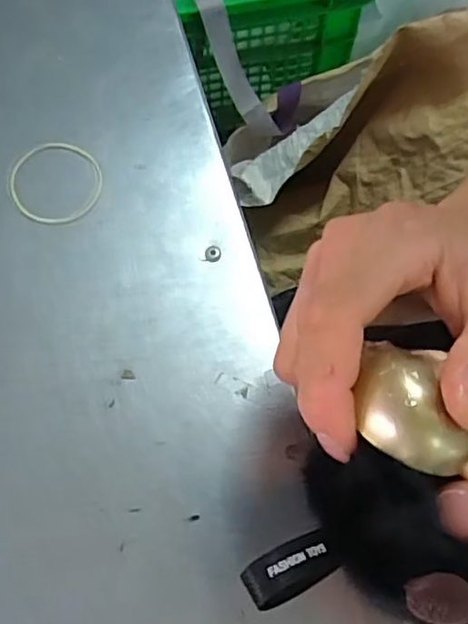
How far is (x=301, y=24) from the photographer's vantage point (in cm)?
73.8

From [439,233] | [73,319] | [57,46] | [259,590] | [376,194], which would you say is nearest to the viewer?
[259,590]

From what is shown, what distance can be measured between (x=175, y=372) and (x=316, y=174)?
1.694 ft

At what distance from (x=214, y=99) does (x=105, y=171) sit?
1.632ft

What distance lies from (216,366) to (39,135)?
18.4 centimetres

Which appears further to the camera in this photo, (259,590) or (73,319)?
(73,319)

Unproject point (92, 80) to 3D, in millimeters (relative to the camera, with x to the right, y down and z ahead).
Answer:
(-93, -150, 394)

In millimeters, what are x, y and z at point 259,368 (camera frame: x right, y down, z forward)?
(13, 30, 324)

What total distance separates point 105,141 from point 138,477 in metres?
0.20

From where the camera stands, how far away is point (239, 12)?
2.270 ft

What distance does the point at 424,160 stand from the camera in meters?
0.65

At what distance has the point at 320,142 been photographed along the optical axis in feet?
2.25

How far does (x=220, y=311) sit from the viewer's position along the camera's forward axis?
33.8cm

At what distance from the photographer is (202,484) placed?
0.990 ft

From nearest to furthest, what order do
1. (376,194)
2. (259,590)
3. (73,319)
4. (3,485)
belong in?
(259,590) < (3,485) < (73,319) < (376,194)

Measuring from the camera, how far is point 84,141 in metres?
0.37

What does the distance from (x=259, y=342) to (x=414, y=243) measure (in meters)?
0.14

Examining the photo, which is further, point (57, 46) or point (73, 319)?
point (57, 46)

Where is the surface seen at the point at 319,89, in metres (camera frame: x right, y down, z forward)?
(0.103, -0.272, 0.757)

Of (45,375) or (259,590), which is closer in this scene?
(259,590)

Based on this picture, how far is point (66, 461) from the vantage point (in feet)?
0.99

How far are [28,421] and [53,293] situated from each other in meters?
0.07

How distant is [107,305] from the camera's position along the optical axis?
33.8 centimetres
